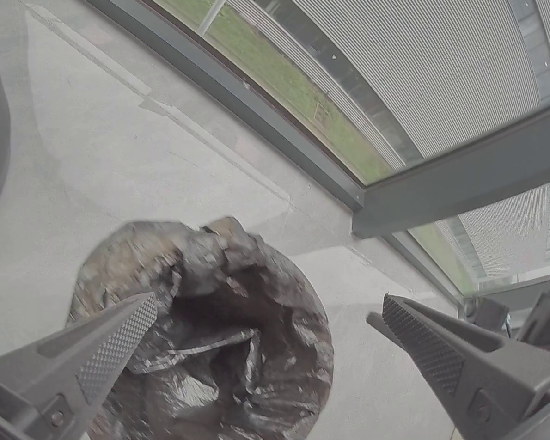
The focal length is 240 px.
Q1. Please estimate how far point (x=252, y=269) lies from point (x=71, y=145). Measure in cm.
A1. 35.9

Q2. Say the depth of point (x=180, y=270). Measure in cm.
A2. 17.3

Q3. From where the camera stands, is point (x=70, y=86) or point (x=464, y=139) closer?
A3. point (x=70, y=86)

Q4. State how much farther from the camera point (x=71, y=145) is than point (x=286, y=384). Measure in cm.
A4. 6.8

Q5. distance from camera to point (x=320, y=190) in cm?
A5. 71.5

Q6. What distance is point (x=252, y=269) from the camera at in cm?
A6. 24.0

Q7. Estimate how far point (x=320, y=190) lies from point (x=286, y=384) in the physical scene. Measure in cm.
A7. 55.8

